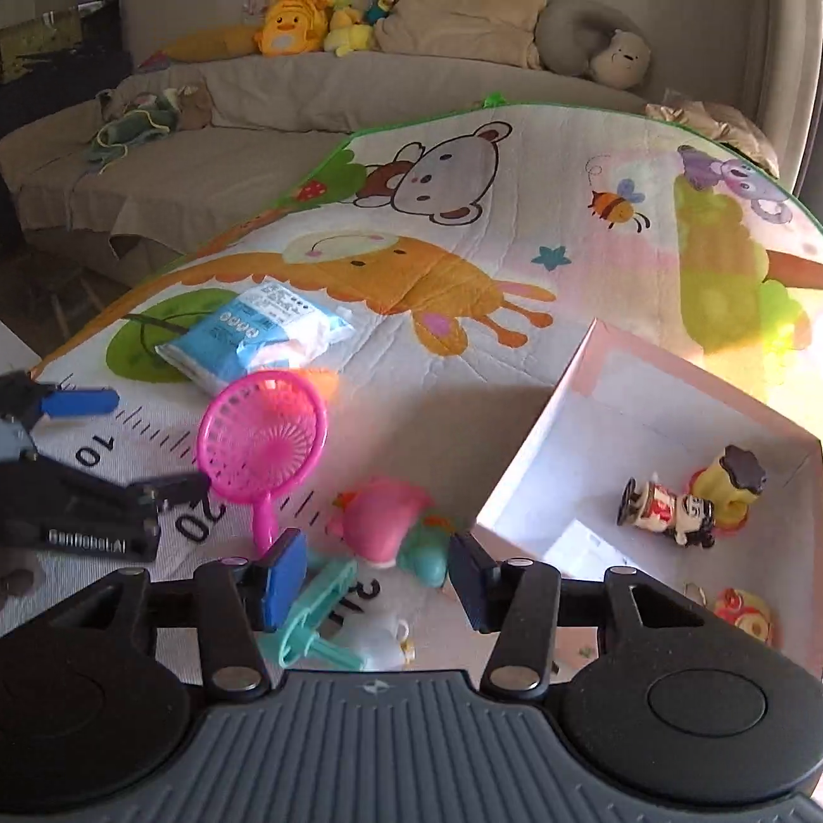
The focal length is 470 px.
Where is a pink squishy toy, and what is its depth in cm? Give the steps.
Pixel: (382, 516)
Edge pixels: (353, 551), (399, 480)
Apparent size = √((399 − 353)² + (551 − 480)²) = 85 px
Physical size ≈ 4.3 cm
Depth = focal length × physical size ÷ apparent size = 470 × 4.3 ÷ 85 = 23.8 cm
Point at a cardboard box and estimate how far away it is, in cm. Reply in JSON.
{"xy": [654, 442], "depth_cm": 30.0}
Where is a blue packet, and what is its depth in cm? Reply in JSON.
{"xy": [255, 335], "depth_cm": 30.8}
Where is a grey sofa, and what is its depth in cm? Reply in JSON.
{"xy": [242, 145], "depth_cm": 118.4}
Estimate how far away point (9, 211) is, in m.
1.427
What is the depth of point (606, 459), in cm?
29.2
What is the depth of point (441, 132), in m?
0.668
